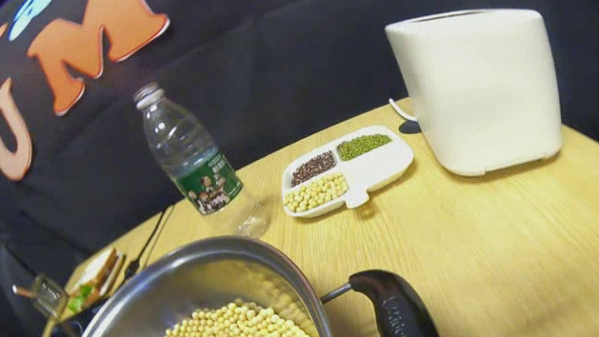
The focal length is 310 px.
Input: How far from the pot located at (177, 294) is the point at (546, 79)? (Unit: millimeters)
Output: 348 mm.
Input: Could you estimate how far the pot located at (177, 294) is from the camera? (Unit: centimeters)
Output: 22.0 cm.
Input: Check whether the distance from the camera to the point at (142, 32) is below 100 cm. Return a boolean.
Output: True
